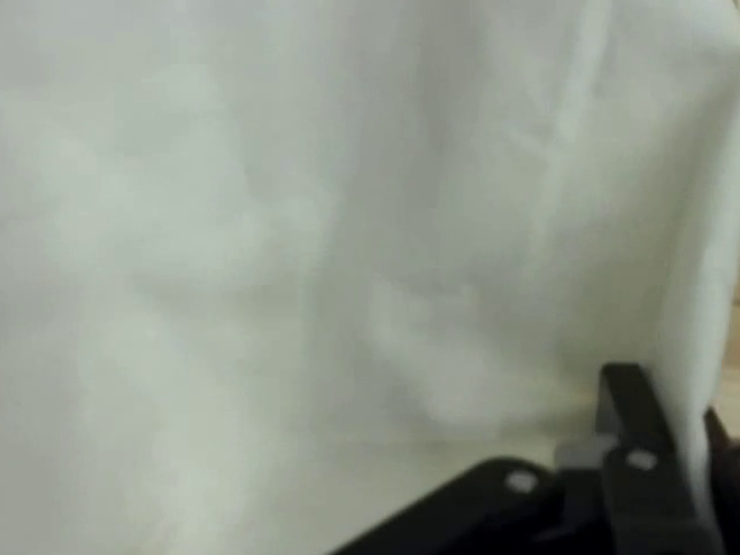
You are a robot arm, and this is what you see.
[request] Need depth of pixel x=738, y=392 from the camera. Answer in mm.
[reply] That's 269 millimetres.
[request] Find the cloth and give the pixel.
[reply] x=248, y=205
